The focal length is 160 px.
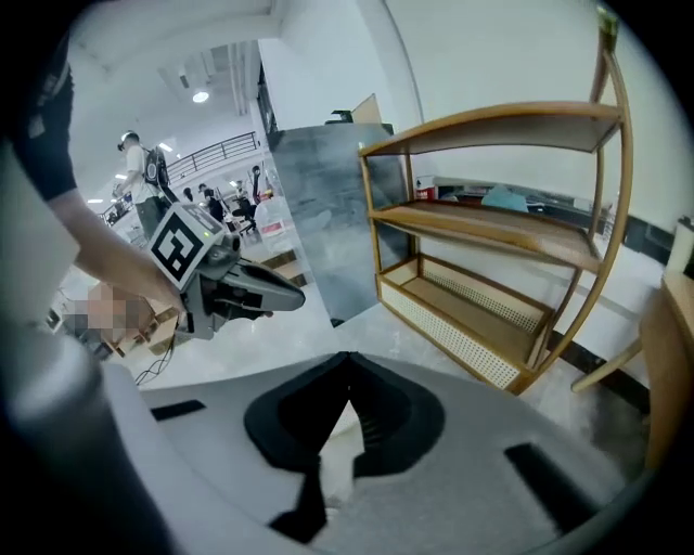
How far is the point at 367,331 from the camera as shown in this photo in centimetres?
70.9

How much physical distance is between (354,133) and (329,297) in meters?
0.658

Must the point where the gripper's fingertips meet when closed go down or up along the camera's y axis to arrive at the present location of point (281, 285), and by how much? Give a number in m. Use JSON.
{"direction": "up", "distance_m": 0.035}

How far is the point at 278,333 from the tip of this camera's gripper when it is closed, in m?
0.842

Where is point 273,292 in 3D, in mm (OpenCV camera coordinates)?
(-91, 23, 184)

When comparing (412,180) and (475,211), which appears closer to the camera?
(475,211)

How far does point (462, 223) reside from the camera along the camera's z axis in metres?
0.298

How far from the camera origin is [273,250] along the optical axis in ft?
4.593

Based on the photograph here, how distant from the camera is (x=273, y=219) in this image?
1296 millimetres

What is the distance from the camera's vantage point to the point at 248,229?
2802mm

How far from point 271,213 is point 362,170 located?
3.412 ft

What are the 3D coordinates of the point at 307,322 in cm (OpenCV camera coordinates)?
(-23.0, 26.4, 83.9)

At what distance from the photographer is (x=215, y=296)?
0.157 metres

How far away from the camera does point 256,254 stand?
1480 millimetres

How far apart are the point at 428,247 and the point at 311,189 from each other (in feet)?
1.968

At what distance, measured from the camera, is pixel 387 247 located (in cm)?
75.0

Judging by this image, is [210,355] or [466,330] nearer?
[466,330]

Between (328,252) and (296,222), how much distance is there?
161 mm

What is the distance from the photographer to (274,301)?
0.188 meters

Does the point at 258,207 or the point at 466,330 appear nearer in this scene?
the point at 466,330

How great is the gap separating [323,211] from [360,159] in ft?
0.770

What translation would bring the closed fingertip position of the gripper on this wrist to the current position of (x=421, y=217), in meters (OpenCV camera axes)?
(0.191, -0.198, 0.287)

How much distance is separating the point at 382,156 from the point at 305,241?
1.522 feet

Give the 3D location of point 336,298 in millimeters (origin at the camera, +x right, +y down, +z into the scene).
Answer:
(-61, 113, 713)

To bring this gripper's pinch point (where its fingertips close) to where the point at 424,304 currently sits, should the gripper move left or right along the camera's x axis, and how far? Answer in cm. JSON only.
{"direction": "right", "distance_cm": 25.3}

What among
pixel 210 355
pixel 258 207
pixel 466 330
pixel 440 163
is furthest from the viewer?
pixel 258 207

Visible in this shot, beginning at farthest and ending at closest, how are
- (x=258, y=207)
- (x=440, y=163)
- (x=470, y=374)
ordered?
(x=258, y=207), (x=440, y=163), (x=470, y=374)
